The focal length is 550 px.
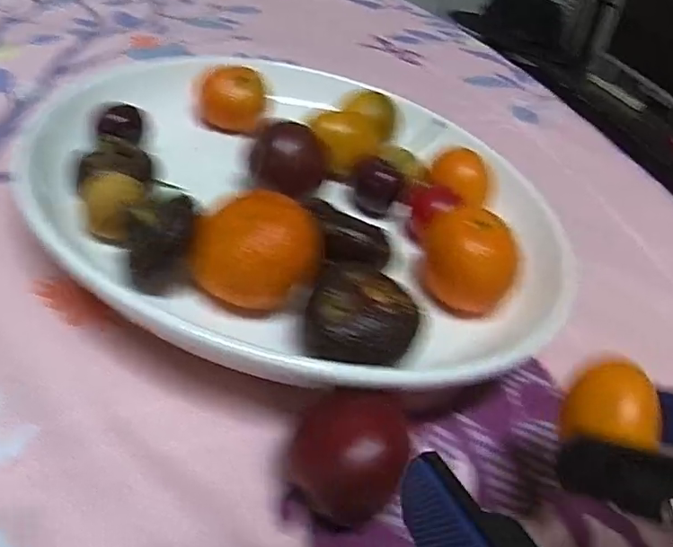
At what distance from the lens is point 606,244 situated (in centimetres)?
33.7

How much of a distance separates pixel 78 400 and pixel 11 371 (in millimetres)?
26

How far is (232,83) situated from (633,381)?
24.4cm

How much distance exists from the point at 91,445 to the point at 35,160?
122mm

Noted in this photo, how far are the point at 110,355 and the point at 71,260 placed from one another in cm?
3.6

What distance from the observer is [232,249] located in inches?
7.09

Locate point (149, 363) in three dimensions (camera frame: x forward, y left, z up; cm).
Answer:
(17.2, 6.1, -3.0)

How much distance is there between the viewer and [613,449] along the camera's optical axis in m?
0.130

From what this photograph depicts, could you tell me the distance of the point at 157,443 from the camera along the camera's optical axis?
0.501 feet

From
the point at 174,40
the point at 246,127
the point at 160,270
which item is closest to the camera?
the point at 160,270

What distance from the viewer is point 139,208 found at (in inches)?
6.90

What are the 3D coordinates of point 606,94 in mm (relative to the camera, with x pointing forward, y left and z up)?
(1051, -604, 376)

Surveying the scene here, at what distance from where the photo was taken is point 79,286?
186 mm

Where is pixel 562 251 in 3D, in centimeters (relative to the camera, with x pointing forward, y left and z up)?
(24.5, -10.8, 1.1)

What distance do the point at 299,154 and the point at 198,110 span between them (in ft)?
0.343

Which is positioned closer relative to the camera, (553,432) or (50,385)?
(50,385)

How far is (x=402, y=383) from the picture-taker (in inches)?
6.04

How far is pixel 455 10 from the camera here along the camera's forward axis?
1.314 metres

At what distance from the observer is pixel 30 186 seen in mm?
177

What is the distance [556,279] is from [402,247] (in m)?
0.074

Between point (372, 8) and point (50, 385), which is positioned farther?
point (372, 8)

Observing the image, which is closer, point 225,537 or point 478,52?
point 225,537

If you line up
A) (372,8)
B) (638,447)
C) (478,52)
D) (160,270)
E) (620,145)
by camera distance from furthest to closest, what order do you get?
1. (620,145)
2. (372,8)
3. (478,52)
4. (160,270)
5. (638,447)
